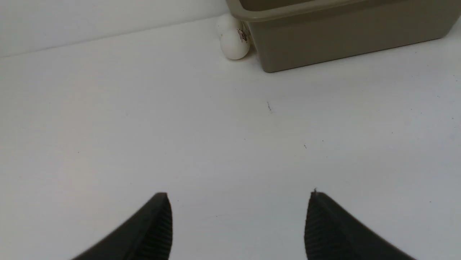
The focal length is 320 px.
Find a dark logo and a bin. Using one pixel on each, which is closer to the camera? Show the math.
Dark logo: pixel (243, 35), depth ~ 44.1 cm
Bin: pixel (341, 39), depth ~ 39.0 cm
Compare the depths: 39.0 < 44.1
Closer to the camera: bin
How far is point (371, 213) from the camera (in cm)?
26.9
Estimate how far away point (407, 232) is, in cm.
25.4
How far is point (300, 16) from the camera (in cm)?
34.9
